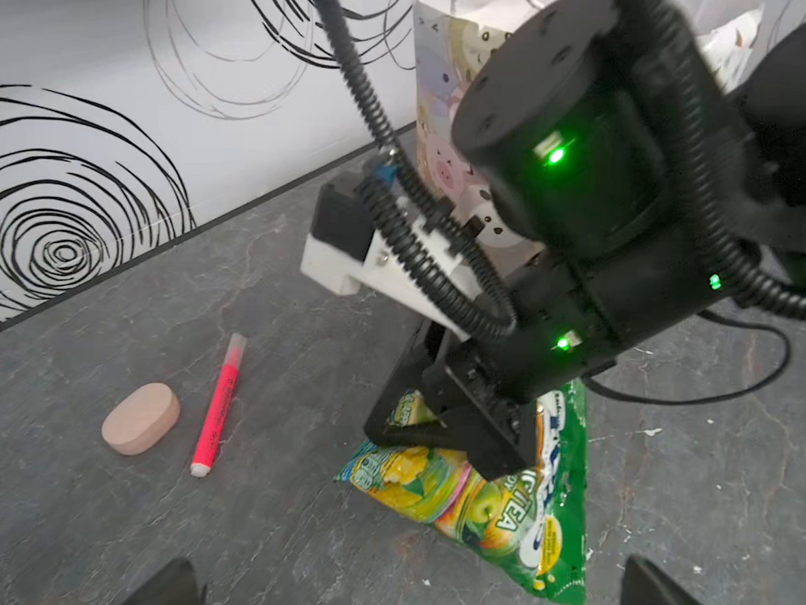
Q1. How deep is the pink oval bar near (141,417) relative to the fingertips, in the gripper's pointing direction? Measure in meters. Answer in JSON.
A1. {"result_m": 0.239}

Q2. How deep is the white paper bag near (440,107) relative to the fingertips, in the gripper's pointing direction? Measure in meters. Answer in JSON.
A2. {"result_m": 0.307}

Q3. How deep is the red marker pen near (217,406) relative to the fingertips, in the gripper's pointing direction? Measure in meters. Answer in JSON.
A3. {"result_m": 0.259}

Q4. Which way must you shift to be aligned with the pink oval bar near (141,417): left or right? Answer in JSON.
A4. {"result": "left"}

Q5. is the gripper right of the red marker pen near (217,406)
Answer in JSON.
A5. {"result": true}

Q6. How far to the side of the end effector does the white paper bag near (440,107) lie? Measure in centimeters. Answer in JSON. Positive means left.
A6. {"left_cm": -2.2}

